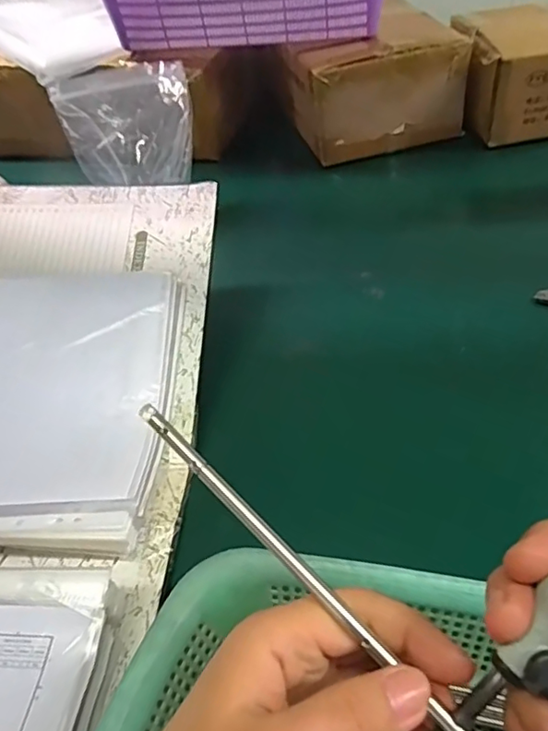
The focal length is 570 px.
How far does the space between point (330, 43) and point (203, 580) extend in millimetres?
680

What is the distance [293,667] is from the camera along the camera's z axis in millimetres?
175

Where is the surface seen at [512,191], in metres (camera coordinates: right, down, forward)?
(0.310, -0.224, 0.733)

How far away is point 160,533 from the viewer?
1.255ft

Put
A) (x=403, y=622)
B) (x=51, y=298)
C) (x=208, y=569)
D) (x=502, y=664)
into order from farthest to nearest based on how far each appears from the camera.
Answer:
(x=51, y=298)
(x=208, y=569)
(x=403, y=622)
(x=502, y=664)

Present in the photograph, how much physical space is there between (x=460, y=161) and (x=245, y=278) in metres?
0.388

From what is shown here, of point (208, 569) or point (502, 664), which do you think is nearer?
point (502, 664)

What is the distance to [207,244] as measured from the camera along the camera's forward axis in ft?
1.739

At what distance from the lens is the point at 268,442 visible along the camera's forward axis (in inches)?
17.11

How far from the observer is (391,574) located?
26.2 cm

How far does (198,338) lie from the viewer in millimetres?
481

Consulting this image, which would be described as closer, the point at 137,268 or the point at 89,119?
the point at 137,268

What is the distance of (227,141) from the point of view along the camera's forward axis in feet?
2.756

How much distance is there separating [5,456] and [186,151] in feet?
1.346

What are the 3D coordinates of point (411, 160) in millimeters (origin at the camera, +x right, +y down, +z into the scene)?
(185, -271, 767)

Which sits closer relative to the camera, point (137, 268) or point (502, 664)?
point (502, 664)

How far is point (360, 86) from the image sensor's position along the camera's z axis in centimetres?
70.0

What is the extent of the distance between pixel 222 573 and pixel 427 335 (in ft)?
1.031

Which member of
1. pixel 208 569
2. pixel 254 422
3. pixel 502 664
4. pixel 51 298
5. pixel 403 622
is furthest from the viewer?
pixel 51 298

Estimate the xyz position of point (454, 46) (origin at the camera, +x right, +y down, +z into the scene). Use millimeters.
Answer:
(218, -380, 697)

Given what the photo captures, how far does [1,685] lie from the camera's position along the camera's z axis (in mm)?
299

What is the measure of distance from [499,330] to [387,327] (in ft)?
0.325

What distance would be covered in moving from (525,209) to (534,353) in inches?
13.04
